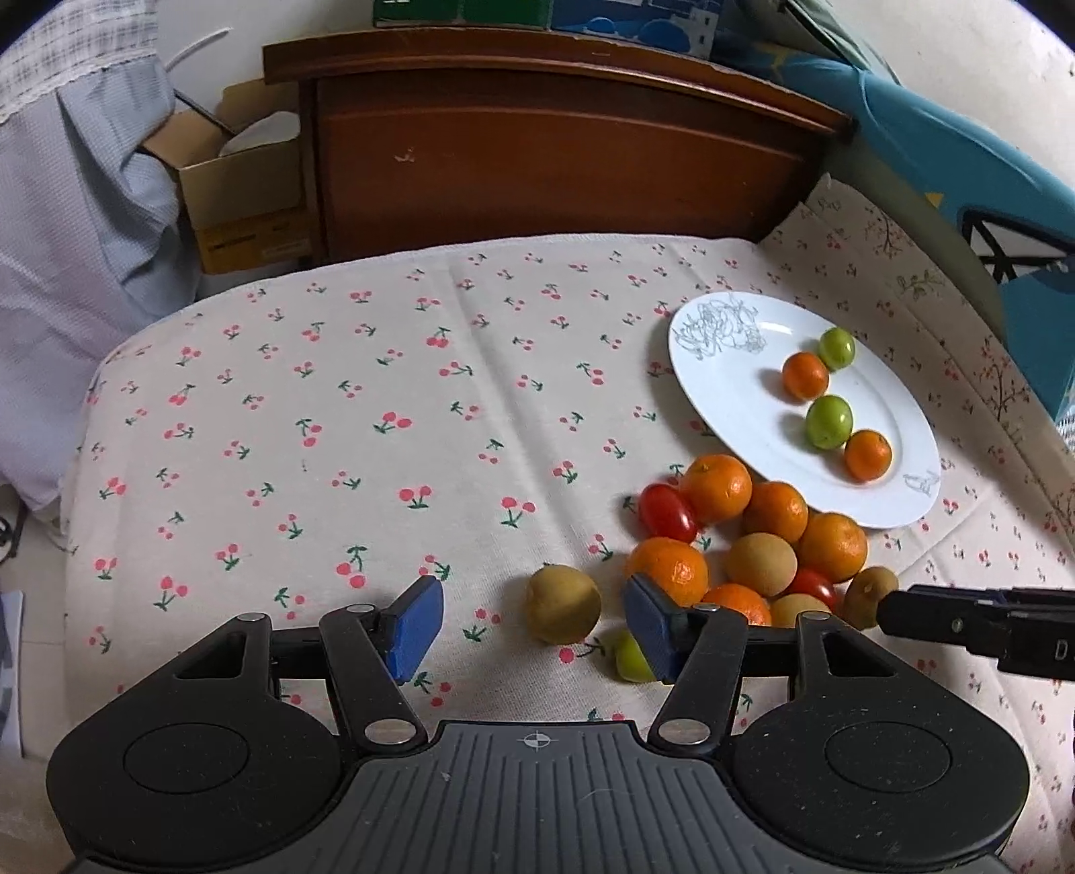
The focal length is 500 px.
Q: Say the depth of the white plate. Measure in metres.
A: 0.256 m.
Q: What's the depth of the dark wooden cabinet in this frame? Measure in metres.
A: That's 0.329 m.
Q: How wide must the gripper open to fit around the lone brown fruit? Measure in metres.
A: That'd be about 0.027 m.
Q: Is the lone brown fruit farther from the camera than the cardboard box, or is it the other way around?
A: That would be the cardboard box.
